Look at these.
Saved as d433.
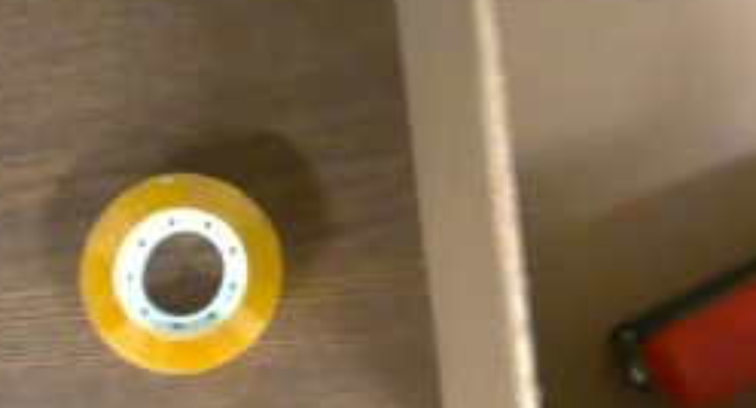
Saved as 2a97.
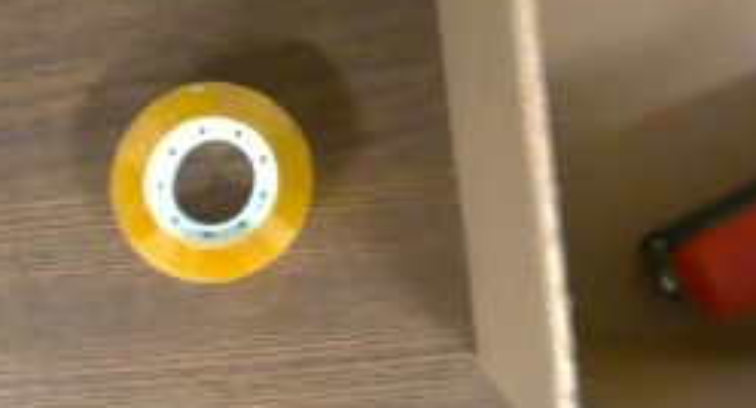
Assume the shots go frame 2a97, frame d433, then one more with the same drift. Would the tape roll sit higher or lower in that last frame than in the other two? Lower.
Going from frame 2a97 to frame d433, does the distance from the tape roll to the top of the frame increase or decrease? Increase.
